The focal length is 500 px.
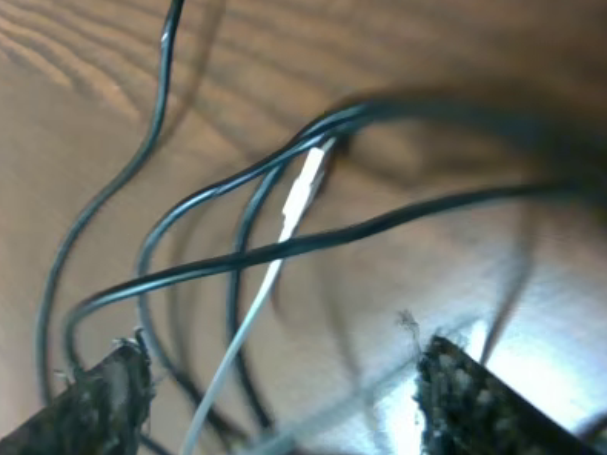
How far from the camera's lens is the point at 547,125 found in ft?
0.433

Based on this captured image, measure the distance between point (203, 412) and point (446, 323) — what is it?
0.380 ft

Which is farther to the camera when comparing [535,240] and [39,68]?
[39,68]

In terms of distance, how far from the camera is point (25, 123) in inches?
11.15

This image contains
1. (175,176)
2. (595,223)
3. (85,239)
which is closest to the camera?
(595,223)

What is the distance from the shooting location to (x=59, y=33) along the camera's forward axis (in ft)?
0.846

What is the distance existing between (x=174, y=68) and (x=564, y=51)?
0.147 metres

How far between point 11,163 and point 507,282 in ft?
0.946

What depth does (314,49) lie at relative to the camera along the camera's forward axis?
0.170 m

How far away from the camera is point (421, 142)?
0.151m

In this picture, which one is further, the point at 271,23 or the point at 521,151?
the point at 271,23

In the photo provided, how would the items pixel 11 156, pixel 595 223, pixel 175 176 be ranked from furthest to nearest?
pixel 11 156 → pixel 175 176 → pixel 595 223

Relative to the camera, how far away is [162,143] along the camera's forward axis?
21.6 centimetres

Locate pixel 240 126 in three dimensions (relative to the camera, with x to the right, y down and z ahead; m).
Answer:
(-0.024, -0.039, 0.190)

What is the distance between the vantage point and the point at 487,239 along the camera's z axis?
0.142 metres

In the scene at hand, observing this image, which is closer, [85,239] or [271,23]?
[271,23]

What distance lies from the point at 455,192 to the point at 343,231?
0.120 ft

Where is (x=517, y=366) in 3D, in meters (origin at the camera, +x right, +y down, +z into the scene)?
(0.058, 0.038, 0.140)

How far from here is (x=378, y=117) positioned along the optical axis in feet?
0.519

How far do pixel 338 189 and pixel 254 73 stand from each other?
0.057 m

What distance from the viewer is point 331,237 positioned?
0.164m

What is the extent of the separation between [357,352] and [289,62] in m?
0.103

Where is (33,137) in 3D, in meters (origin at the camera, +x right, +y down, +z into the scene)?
(-0.158, -0.053, 0.279)
